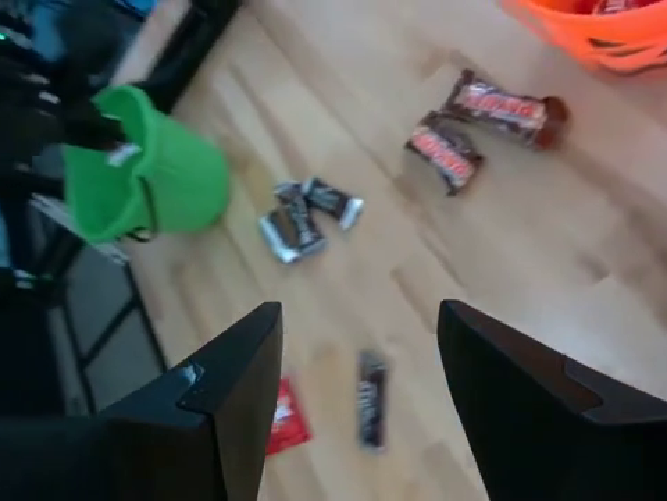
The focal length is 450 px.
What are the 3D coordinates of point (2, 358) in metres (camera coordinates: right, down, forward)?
(-1.719, 0.558, 2.316)

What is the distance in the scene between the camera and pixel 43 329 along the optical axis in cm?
258.1

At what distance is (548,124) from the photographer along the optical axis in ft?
1.068

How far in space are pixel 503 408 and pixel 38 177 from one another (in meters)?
0.717

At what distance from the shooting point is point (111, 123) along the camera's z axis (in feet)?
1.435

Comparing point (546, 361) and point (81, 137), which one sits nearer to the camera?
point (546, 361)

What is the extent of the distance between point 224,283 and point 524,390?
490 mm

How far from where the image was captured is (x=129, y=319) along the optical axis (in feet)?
2.126

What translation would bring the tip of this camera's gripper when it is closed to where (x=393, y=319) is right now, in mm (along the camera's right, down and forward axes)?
(43, 42, 291)

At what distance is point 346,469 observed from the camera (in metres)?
0.412

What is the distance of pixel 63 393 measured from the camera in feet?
7.929

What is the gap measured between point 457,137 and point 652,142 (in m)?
0.134

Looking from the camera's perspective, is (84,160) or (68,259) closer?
(84,160)

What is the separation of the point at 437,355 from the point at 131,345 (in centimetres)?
45.8

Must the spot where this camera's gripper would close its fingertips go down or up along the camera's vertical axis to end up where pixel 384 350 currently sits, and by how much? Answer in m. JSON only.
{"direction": "down", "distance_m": 0.070}

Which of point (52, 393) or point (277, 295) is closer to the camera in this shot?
point (277, 295)

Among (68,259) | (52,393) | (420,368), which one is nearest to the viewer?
(420,368)

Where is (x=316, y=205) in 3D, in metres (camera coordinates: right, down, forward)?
(-0.018, -0.046, 0.457)

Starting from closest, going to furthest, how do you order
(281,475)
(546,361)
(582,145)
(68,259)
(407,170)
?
(546,361)
(582,145)
(407,170)
(281,475)
(68,259)

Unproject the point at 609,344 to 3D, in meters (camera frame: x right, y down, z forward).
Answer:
(0.186, 0.063, 0.304)

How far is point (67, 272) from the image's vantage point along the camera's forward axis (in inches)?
30.83

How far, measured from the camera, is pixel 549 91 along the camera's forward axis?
13.55 inches

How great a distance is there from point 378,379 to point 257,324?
0.321 meters

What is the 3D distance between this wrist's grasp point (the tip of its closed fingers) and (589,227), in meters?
0.273

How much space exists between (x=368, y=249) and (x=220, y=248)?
8.28 inches

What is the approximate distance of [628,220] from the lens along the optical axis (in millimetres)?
305

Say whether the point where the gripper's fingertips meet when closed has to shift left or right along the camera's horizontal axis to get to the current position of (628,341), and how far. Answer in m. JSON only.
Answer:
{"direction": "right", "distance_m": 0.185}
